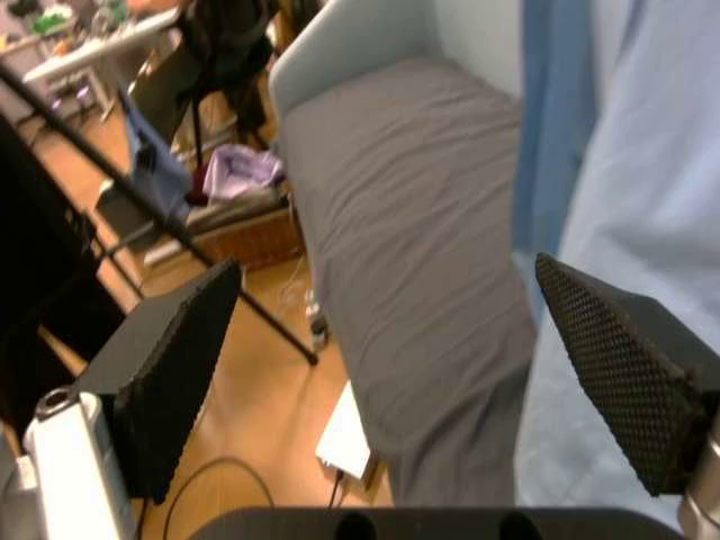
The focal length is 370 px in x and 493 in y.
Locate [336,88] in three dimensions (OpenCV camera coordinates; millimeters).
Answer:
(-66, -487, 1279)

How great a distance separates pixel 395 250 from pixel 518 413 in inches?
11.63

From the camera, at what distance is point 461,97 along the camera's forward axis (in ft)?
3.059

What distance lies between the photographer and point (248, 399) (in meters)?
1.136

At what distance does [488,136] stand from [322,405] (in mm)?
687

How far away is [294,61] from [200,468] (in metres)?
1.010

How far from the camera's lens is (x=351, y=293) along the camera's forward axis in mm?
621

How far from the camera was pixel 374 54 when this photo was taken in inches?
51.17

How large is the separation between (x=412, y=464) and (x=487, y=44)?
98.7 centimetres

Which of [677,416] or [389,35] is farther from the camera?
[389,35]

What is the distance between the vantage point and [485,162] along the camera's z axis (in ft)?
2.251

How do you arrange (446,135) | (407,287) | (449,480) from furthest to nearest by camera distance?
(446,135)
(407,287)
(449,480)

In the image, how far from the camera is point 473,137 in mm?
754

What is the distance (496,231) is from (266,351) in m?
0.883

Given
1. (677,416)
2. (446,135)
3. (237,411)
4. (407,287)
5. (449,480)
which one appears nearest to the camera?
(677,416)

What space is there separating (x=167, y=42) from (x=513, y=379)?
189.9cm

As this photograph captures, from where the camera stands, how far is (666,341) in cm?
7.4

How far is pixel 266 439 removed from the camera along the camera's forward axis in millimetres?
1032

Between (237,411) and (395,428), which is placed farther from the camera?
(237,411)

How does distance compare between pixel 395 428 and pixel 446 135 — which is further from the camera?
pixel 446 135

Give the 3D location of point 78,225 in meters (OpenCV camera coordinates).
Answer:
(-0.650, -0.083, 0.845)

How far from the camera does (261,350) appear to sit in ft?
4.090

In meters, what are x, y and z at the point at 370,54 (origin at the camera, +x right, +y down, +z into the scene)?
(0.054, -0.584, 1.296)
